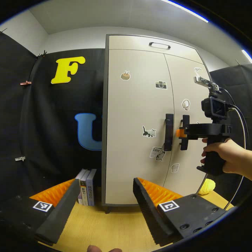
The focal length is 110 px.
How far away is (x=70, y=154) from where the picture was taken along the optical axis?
786 mm

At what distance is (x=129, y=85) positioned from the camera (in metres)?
0.393

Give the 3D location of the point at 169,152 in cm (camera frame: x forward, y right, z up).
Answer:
(41.2, 17.6, -11.8)

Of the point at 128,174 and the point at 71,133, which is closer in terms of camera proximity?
the point at 128,174

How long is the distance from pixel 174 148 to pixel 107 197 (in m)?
0.377

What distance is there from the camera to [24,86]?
21.89 inches

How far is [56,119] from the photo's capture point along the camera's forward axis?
73.1 cm

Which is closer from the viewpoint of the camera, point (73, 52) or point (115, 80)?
point (115, 80)

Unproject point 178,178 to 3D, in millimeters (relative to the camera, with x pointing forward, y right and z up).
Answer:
(419, 246, -262)

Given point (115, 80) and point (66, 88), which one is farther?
point (66, 88)

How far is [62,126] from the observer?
0.755 metres

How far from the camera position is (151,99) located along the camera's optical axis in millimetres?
401

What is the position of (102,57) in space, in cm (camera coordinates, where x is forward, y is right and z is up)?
(79.0, -17.2, 66.3)

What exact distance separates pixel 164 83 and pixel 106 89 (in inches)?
8.98

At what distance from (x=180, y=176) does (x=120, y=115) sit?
0.401 metres

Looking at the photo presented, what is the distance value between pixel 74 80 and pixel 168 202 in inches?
36.79

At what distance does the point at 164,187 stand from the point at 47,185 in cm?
99.1

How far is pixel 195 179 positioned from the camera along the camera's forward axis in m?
0.418

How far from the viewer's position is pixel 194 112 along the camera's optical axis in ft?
1.349

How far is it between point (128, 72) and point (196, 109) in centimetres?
32.8

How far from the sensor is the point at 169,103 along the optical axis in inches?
15.95
